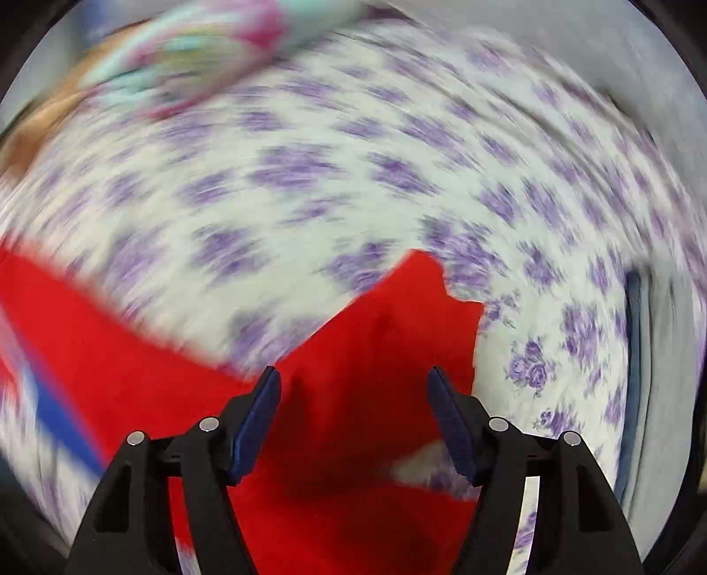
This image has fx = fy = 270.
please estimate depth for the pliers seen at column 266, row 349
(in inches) I can't see the pliers here.
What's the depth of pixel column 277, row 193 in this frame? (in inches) 8.9 inches
